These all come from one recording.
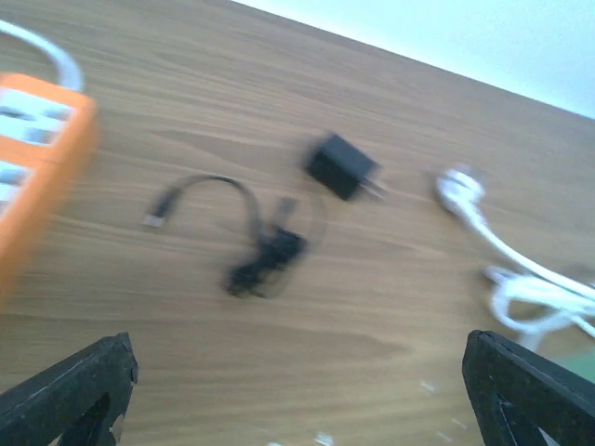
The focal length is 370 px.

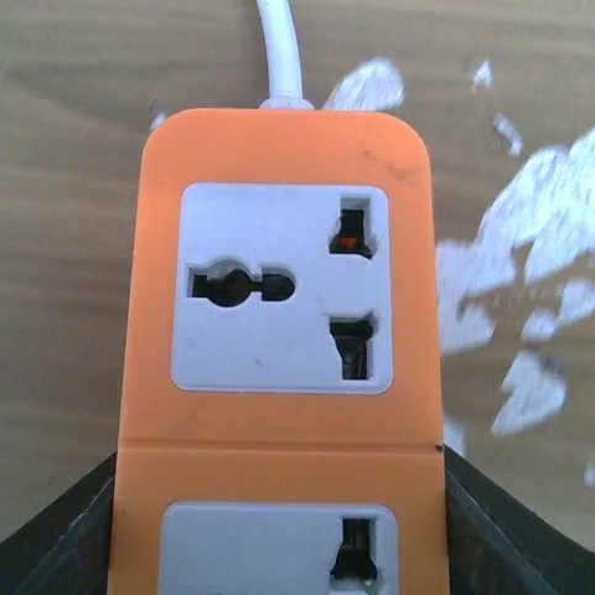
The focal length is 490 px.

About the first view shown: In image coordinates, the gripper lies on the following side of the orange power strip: right.
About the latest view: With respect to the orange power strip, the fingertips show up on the right side of the frame.
